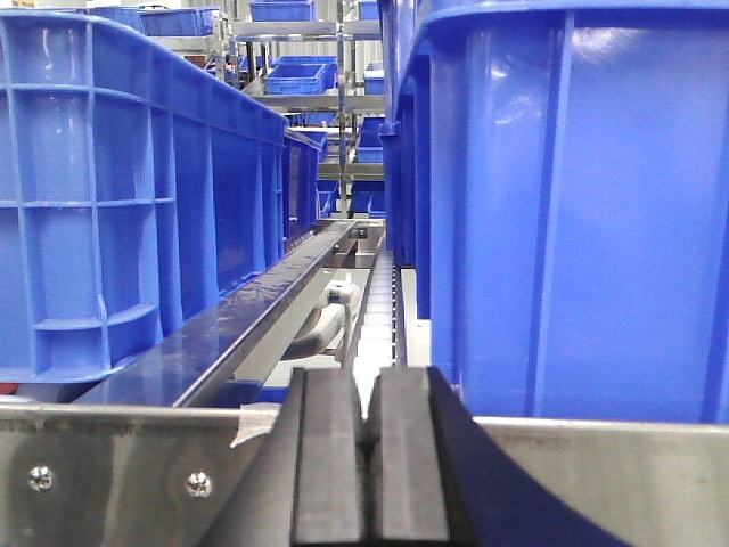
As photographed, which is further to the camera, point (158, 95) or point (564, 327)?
point (158, 95)

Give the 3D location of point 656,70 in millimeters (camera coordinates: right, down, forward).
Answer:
(95, -60, 184)

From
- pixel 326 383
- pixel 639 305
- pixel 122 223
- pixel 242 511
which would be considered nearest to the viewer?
pixel 242 511

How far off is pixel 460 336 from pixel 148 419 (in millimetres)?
113

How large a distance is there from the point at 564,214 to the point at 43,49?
0.224 m

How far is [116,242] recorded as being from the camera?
0.273m

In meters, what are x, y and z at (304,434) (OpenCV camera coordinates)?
(-0.009, 0.028, 0.090)

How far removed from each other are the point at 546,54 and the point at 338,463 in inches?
6.10

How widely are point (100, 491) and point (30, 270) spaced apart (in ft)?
0.375

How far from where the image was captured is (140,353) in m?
0.288

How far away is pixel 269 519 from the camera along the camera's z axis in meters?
0.072

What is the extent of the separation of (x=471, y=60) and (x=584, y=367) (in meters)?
0.116

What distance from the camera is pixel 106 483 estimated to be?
18.5 centimetres

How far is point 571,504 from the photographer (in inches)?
7.40

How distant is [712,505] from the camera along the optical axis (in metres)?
0.177

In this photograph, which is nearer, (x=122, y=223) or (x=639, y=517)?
(x=639, y=517)

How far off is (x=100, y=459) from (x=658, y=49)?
223mm

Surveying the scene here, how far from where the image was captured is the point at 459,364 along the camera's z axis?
8.58 inches

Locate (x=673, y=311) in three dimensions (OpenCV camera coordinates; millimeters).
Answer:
(109, 20, 199)

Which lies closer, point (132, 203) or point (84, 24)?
point (84, 24)

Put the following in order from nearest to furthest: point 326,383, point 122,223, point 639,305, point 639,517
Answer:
point 326,383
point 639,517
point 639,305
point 122,223

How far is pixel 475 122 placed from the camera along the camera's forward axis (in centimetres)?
19.3

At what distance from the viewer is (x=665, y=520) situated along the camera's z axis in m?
0.178
